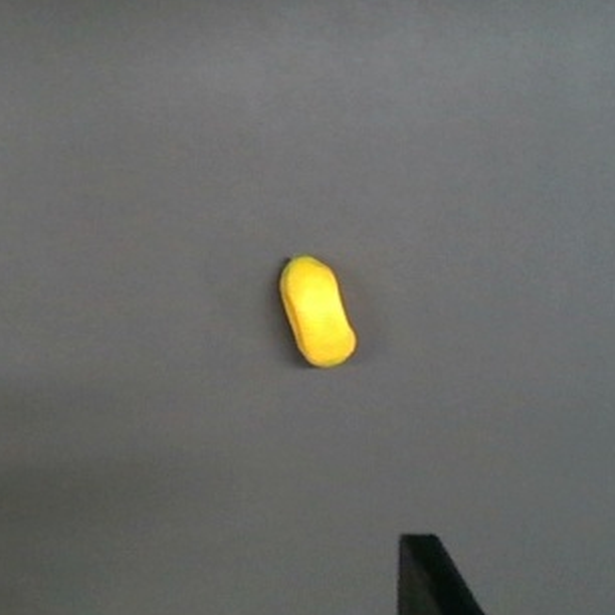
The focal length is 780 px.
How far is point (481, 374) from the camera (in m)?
0.624
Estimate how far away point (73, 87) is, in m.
0.573
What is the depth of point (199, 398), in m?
0.616
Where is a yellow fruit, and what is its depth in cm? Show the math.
Location: (310, 288)
Opposite edges: (298, 256), (334, 365)
Span in pixels = √((334 − 298)² + (365 − 256)²) = 115 px
True span ≈ 8.5 cm
Depth = focal length × true span / span in pixels = 780 × 8.5 / 115 = 57.7 cm
